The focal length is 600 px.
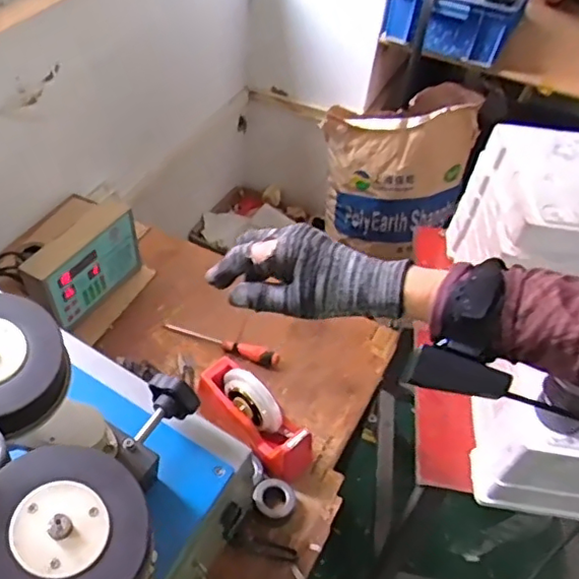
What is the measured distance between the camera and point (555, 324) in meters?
0.424

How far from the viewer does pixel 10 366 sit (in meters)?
0.493

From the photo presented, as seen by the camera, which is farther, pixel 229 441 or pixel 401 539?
pixel 401 539

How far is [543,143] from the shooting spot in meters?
1.093

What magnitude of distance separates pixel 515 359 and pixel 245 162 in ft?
5.469

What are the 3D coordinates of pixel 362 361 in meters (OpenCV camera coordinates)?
(0.126, 0.130, 1.083)

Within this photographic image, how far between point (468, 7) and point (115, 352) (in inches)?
44.61

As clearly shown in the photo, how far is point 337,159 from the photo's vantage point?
1706 mm

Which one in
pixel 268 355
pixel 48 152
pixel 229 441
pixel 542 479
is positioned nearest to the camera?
pixel 229 441

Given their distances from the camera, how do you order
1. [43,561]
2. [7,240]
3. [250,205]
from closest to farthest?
[43,561], [7,240], [250,205]

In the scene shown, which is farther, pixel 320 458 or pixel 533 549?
pixel 533 549

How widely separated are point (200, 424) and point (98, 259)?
45.0 cm

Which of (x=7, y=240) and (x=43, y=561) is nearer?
(x=43, y=561)

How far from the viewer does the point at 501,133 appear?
108.5cm

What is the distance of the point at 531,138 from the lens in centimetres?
108.2

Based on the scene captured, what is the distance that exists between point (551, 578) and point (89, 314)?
3.550ft

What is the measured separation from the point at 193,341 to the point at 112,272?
8.26 inches

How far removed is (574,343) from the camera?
1.370 ft

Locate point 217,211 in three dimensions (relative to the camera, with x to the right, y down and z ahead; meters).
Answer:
(-0.250, -0.260, 2.057)

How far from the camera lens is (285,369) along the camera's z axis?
1055mm

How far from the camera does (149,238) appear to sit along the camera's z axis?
120.6 centimetres

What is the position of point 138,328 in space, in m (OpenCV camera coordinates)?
(-0.280, 0.073, 1.080)

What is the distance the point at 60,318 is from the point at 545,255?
79.3cm
